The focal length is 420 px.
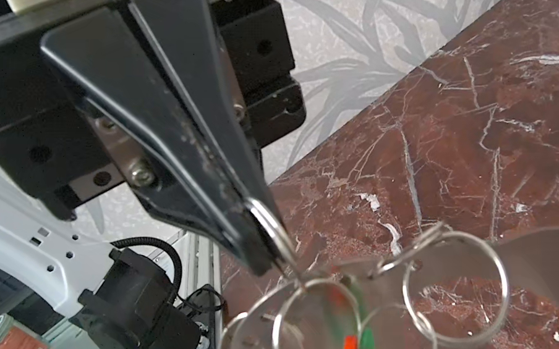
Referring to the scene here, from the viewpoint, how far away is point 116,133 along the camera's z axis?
0.138 metres

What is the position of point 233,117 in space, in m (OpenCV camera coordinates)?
(-0.010, -0.013, 0.107)

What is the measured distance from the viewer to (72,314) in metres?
0.439

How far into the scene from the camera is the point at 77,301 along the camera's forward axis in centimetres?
43.0

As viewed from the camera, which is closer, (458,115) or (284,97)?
(284,97)

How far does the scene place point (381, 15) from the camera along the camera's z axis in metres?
0.718

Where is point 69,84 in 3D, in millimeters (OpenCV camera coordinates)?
(-55, -23, 124)

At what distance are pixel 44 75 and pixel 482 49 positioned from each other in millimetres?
610

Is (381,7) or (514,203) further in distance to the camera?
(381,7)

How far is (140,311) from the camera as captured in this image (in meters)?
0.451

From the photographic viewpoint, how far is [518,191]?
1.225 ft

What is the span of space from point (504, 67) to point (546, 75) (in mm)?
69

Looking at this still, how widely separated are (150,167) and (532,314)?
29.3 centimetres

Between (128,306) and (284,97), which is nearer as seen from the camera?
(284,97)

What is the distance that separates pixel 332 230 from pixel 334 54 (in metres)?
0.340

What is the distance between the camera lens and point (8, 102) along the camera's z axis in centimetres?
13.1

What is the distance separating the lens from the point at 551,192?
0.348 metres

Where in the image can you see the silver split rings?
[454, 297]
